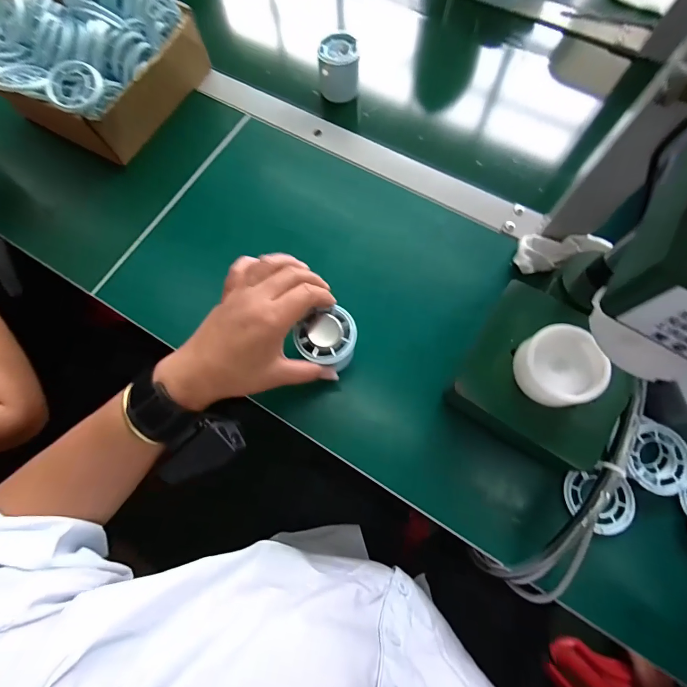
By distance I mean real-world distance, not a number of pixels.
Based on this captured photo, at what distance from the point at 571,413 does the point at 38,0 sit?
28.15 inches

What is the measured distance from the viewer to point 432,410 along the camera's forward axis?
385mm

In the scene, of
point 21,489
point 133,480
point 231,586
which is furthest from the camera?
point 133,480

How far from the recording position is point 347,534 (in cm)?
41.2

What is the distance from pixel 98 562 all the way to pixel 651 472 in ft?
1.505

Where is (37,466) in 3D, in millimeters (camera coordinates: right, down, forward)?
(-236, 95, 273)

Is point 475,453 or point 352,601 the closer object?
point 352,601

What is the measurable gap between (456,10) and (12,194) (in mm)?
706

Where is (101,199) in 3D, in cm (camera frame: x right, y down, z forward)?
(-31.3, -18.6, 45.9)

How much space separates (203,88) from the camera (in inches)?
18.62

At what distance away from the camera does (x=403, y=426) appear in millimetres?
390

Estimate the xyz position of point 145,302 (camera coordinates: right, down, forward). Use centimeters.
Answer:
(-24.4, -5.1, 43.9)

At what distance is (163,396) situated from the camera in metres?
0.263

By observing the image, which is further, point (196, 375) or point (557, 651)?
point (557, 651)

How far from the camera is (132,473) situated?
31.0 cm

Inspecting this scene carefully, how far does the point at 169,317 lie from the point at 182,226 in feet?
0.381

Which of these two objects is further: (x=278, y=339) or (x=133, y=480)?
(x=133, y=480)

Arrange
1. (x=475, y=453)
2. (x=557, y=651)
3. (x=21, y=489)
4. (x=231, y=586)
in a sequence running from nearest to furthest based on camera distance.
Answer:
(x=231, y=586) < (x=21, y=489) < (x=475, y=453) < (x=557, y=651)

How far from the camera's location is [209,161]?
17.31 inches

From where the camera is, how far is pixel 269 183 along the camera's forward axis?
1.508ft

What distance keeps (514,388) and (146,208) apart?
480 millimetres

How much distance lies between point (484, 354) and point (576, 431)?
0.093 meters

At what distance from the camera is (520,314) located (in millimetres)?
318
